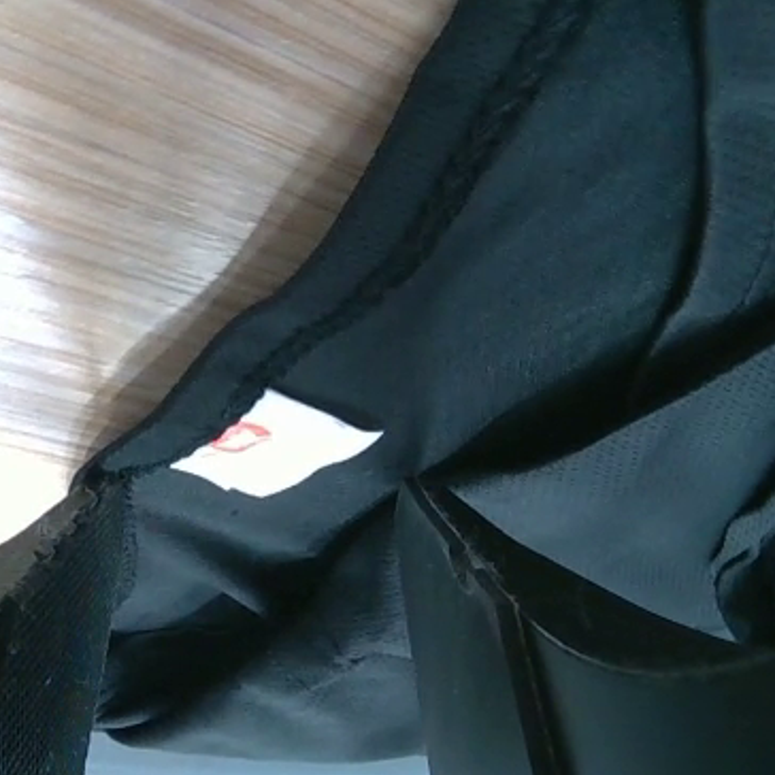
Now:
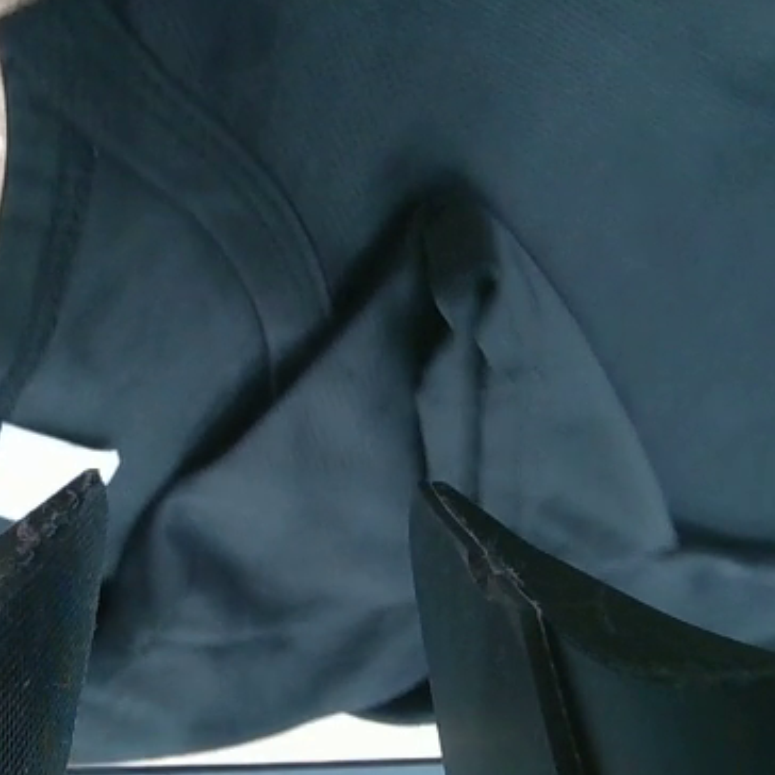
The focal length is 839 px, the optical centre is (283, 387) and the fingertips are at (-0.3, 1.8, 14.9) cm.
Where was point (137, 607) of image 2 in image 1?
[355, 615]
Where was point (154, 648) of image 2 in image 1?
[366, 659]
